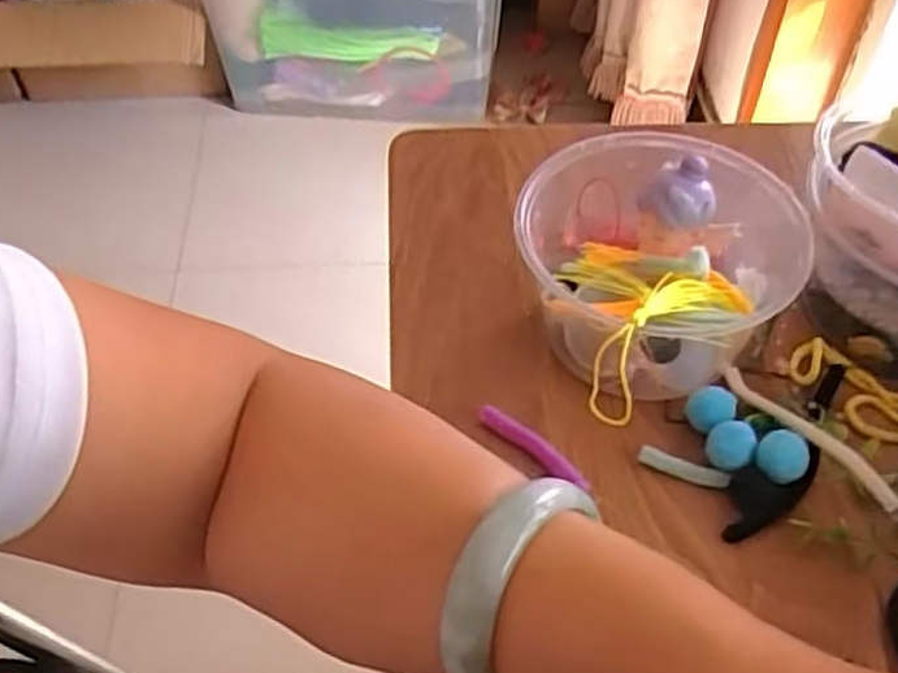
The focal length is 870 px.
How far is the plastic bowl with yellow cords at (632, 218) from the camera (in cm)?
36.8
